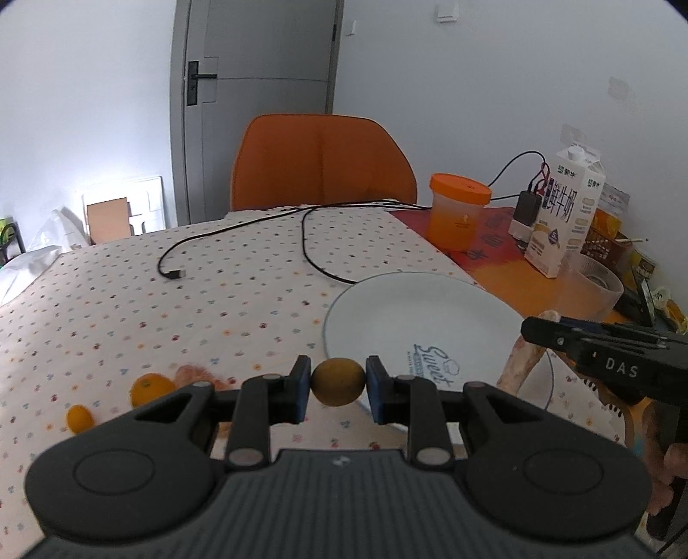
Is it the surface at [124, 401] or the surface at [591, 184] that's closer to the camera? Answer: Between the surface at [124, 401] and the surface at [591, 184], the lens is nearest to the surface at [124, 401].
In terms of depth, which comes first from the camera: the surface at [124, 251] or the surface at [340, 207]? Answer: Weighing the surface at [124, 251] against the surface at [340, 207] for camera distance, the nearer is the surface at [124, 251].
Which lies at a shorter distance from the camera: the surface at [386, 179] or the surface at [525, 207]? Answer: Of the surface at [525, 207] and the surface at [386, 179], the one nearer the lens is the surface at [525, 207].
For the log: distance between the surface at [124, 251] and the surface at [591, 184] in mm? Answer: Straight-line distance, the surface at [124, 251] to the surface at [591, 184]: 715 millimetres.
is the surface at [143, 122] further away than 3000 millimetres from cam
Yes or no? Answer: No
